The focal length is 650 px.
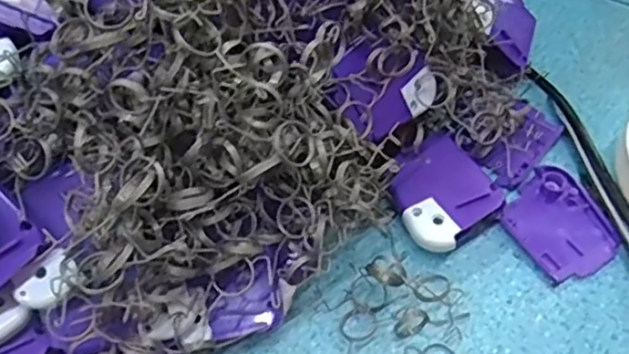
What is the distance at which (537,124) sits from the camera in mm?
381

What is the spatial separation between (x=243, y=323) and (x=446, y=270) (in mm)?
110

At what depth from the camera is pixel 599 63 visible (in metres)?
0.421

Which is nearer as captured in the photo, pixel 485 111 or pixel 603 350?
pixel 603 350

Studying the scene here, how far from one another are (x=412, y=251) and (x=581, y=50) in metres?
0.193

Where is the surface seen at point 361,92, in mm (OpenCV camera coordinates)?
(22, -39, 304)

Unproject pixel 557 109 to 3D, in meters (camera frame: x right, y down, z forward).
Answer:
(0.146, -0.040, 0.393)

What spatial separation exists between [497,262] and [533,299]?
0.026m

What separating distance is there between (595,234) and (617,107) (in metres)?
0.098

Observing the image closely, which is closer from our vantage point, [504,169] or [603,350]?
[603,350]

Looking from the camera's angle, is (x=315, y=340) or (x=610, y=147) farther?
(x=610, y=147)

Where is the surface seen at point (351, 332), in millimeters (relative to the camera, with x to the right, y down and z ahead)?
(18, 75, 314)

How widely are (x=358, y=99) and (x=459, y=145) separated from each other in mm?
88

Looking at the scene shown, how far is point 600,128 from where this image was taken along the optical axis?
0.391 m

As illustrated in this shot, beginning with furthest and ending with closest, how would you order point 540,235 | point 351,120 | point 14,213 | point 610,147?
point 610,147
point 540,235
point 351,120
point 14,213

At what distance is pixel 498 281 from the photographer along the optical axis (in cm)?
33.6

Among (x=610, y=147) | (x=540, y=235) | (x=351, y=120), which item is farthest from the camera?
(x=610, y=147)

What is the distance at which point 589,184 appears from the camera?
0.364m

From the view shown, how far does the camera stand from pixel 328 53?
0.886ft

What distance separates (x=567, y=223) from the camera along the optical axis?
0.351m

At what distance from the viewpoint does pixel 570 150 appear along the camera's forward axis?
380 millimetres

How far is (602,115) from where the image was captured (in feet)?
1.301
